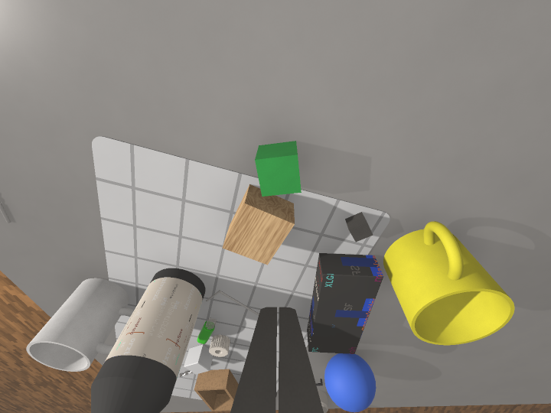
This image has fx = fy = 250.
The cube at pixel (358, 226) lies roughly 0.148 meters from the fingertips.
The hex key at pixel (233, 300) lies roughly 0.234 meters from the fingertips.
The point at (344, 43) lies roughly 0.186 meters from the fingertips.
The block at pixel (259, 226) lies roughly 0.109 meters from the fingertips.
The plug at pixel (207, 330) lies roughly 0.286 meters from the fingertips.
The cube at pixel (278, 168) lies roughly 0.111 meters from the fingertips.
